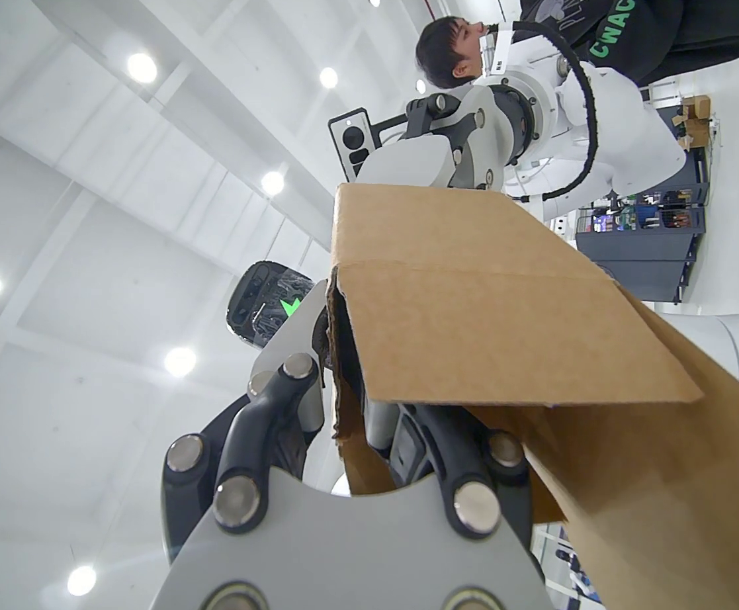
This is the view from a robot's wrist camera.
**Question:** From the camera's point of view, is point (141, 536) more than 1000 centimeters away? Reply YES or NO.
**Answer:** NO.

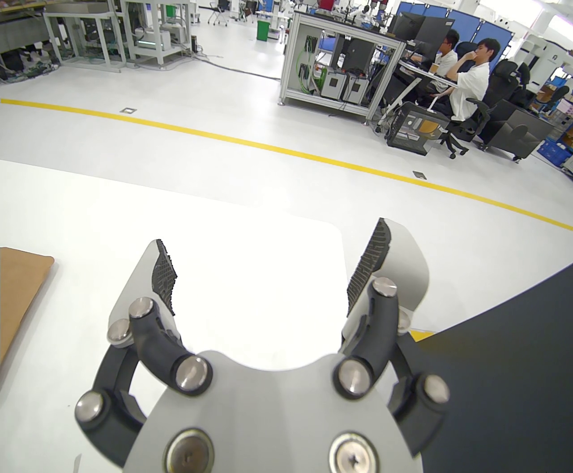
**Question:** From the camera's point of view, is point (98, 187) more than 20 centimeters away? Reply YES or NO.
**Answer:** YES.

